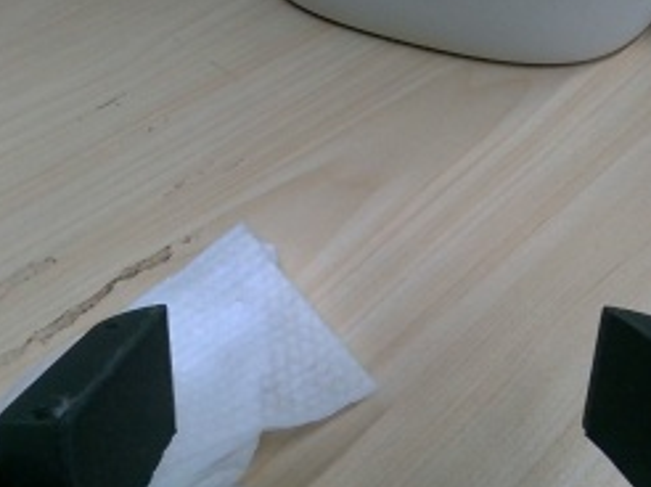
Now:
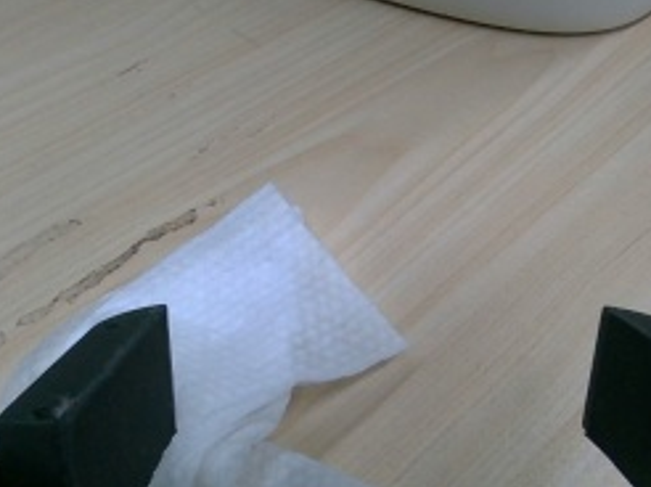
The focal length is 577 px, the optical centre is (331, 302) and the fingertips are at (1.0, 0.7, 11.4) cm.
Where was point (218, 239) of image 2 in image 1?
[189, 280]
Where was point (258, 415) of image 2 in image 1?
[225, 463]
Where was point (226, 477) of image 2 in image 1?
out of view
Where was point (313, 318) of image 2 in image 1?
[283, 361]
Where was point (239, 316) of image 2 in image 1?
[210, 359]
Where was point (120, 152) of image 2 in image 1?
[97, 188]
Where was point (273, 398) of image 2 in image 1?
[241, 444]
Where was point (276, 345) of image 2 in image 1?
[245, 389]
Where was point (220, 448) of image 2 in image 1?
out of view
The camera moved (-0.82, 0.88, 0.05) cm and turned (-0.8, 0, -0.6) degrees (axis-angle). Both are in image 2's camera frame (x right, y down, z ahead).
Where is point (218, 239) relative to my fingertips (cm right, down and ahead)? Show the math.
Same point in image 1: (189, 280)
Lens distortion: small
Without the rotation = (189, 280) rotated by (0.8, 0, 0.6) degrees = (189, 270)
Shift in y = 270 - 239 = 31 px
Pixels from centre = 270 - 302 = -32 px
Depth = (focal length * move down - pixels from centre * move ahead) / shift = (577 * 0.88 - (-32) * 0.05) / 31 = (507.76 - (-1.6)) / 31 = 509.36 / 31 = 16.4 cm
Right of the camera = (x - centre x) * depth / focal length = (218 - 331) * 16.4 / 577 = -3.2 cm
Down from the camera = (y - centre y) * depth / focal length = (239 - 302) * 16.4 / 577 = -1.8 cm
Offset = (right, down, depth) - fingertips = (-3.2, -1.8, 16.4) - (1.0, 0.7, 11.4) = (-4.2, -2.5, 5.0) cm
Would the fingertips close on that exact spot? no
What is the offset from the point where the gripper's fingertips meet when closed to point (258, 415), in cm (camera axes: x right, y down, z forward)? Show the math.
Same point in image 1: (225, 463)
Lens distortion: small
Without the rotation = (225, 463) rotated by (0.8, 0, 0.6) degrees = (224, 453)
Shift in y = 453 - 415 = 38 px
Pixels from centre = 453 - 302 = 151 px
Depth = (focal length * move down - pixels from centre * move ahead) / shift = (577 * 0.88 - 151 * 0.05) / 38 = (507.76 - 7.55) / 38 = 500.21 / 38 = 13.2 cm
Right of the camera = (x - centre x) * depth / focal length = (258 - 331) * 13.2 / 577 = -1.7 cm
Down from the camera = (y - centre y) * depth / focal length = (415 - 302) * 13.2 / 577 = 2.6 cm
Offset = (right, down, depth) - fingertips = (-1.7, 2.6, 13.2) - (1.0, 0.7, 11.4) = (-2.7, 1.9, 1.8) cm
Would the fingertips close on that exact spot? no
